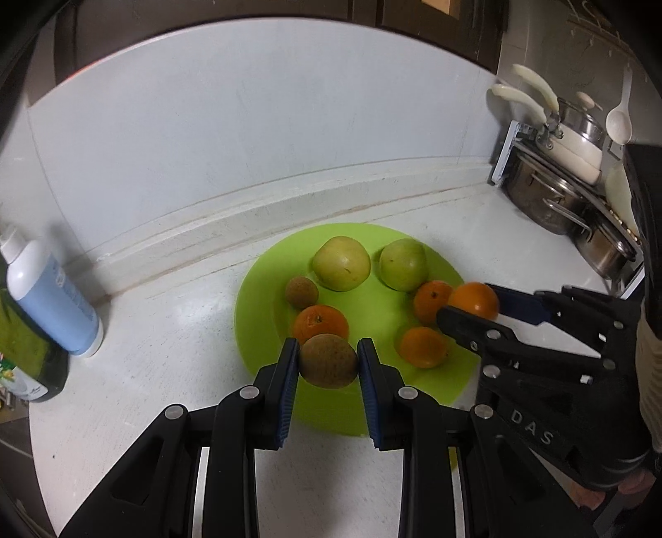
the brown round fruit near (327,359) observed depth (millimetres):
100
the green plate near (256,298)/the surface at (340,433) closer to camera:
surface at (340,433)
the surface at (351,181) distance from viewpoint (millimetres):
310
